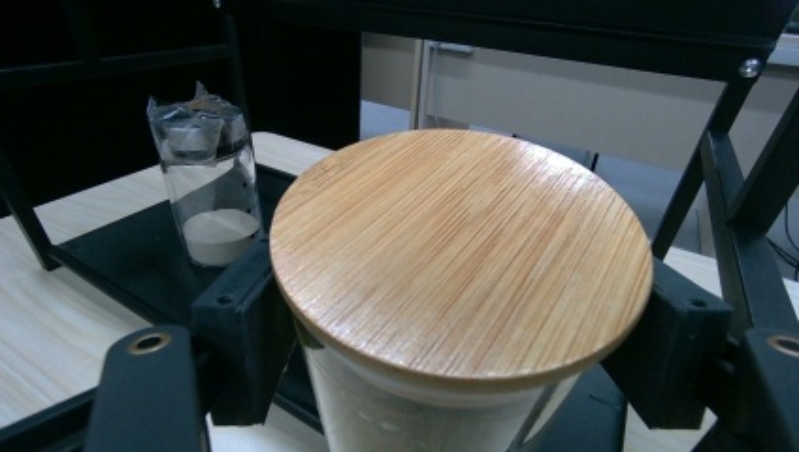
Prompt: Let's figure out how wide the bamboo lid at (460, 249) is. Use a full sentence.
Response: The real width of the bamboo lid at (460, 249) is roughly 5cm.

